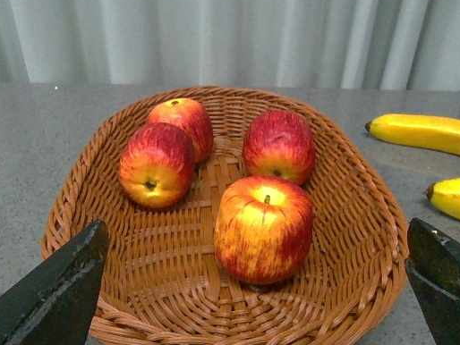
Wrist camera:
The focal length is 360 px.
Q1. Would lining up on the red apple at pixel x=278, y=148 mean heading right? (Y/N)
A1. Y

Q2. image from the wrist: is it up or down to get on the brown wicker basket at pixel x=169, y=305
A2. down

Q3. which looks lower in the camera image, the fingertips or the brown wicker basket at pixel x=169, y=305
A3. the brown wicker basket at pixel x=169, y=305

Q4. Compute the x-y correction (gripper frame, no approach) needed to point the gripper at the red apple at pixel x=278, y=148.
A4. 4.3 centimeters right; 8.7 centimeters down

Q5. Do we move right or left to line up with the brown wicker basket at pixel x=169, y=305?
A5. left

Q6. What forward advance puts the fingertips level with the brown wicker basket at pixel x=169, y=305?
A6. 7.8 centimeters

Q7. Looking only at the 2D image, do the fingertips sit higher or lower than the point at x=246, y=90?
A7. lower

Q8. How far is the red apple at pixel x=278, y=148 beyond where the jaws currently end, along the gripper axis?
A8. 19.6 centimeters

